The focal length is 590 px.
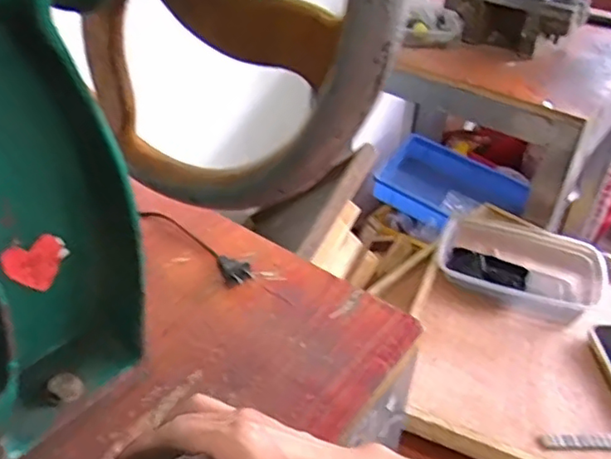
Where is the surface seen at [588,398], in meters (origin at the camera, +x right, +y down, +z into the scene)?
(0.323, 0.193, 0.691)

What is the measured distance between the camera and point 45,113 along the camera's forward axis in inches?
14.65

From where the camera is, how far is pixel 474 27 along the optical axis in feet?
3.517

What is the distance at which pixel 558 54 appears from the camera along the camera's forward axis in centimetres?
105.6

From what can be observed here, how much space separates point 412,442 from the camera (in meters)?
0.674

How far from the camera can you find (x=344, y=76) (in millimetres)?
298

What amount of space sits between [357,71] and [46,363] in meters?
0.303

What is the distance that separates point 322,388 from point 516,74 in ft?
2.283

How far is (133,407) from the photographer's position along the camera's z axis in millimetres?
446

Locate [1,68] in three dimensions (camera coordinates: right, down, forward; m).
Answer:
(-0.177, -0.094, 0.340)

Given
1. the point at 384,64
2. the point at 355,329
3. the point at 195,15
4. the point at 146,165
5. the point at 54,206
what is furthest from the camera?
the point at 355,329

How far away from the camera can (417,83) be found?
0.974 m

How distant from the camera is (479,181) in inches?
58.97

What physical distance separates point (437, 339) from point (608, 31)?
81.1 cm

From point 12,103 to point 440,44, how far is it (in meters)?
0.873

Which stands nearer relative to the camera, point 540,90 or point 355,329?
point 355,329

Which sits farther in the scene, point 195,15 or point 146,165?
point 146,165

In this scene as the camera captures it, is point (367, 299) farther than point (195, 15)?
Yes

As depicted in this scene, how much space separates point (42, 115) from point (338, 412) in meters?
0.298

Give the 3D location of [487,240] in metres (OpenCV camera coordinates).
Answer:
(0.276, 0.016, 0.902)

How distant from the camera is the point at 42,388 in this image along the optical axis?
422mm

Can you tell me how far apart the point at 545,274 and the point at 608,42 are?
54.5cm

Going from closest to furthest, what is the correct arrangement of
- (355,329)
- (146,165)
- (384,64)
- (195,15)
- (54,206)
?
1. (384,64)
2. (195,15)
3. (54,206)
4. (146,165)
5. (355,329)
